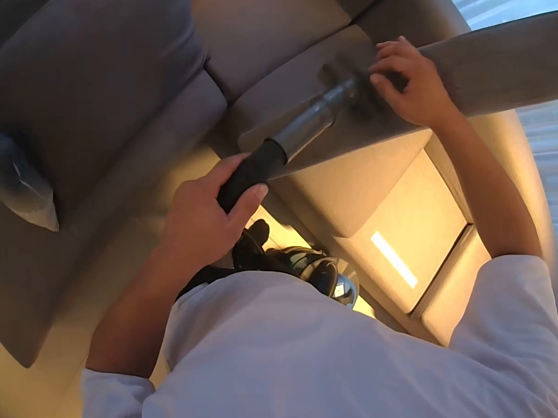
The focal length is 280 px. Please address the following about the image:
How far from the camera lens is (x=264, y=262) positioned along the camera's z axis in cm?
104.9

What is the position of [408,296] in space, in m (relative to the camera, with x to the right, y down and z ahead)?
(0.680, 0.491, 1.361)

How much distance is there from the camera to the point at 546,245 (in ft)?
3.89

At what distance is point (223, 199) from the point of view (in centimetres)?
29.6

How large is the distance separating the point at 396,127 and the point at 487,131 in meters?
0.90

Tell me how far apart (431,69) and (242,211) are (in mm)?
295

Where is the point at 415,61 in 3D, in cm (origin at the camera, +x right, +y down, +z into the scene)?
(16.6, -19.1, 29.3)

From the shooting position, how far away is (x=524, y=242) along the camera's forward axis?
0.27 meters

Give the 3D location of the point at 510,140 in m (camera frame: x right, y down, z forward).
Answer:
(1.073, -0.325, 0.967)

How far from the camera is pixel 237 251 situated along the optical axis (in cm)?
128.0

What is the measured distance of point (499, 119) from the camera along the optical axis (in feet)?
3.08

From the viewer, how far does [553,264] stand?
4.187ft

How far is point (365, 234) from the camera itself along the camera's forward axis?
4.154ft

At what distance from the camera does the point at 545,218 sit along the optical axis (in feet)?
3.75

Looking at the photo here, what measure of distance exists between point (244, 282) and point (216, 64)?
832 millimetres

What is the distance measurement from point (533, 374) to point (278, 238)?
53.51 inches

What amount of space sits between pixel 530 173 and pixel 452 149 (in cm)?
131.1

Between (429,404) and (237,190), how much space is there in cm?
27.1
